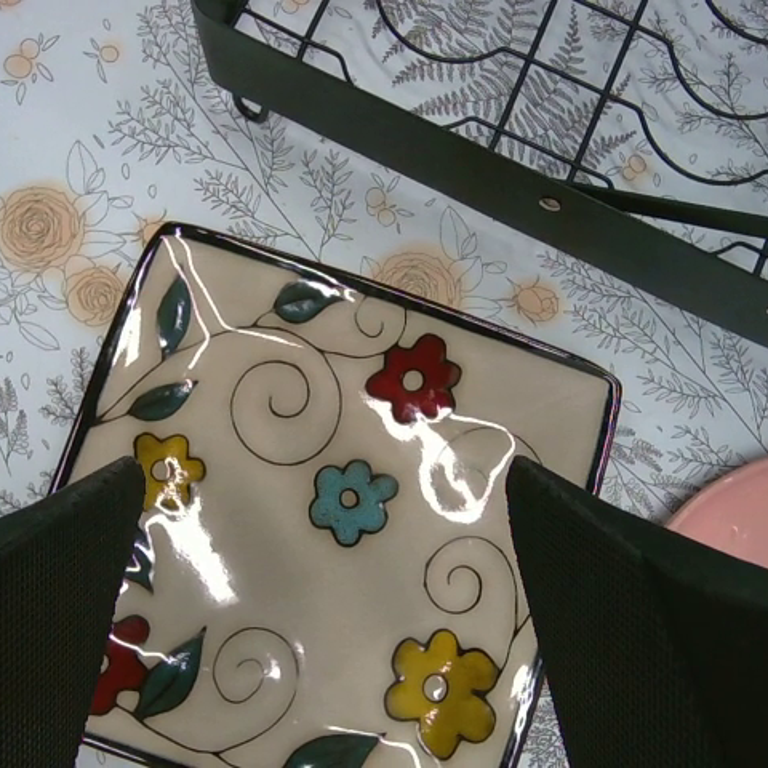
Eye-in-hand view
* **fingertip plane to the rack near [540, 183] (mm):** 117
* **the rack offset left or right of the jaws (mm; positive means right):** +76
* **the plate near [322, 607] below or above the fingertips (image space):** below
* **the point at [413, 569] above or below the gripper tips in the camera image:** below
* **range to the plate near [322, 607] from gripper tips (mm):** 133
